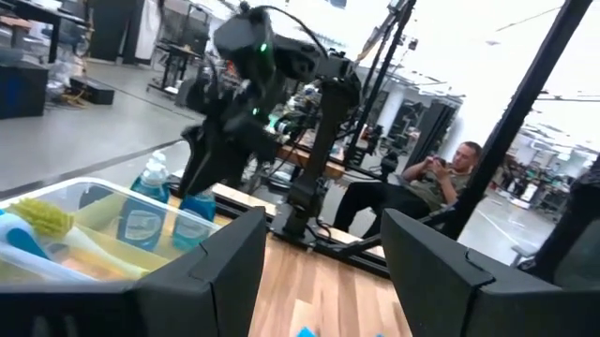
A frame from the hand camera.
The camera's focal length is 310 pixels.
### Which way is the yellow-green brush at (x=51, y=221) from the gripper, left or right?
Left

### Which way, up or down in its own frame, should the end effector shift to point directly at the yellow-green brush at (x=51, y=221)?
Down

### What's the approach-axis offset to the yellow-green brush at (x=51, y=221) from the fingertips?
20 centimeters

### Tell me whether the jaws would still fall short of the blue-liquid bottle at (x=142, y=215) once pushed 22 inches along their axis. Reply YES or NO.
NO

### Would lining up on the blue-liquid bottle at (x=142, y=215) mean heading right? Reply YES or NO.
NO

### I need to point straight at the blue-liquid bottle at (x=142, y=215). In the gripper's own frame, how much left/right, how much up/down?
26 centimeters left and 17 centimeters down

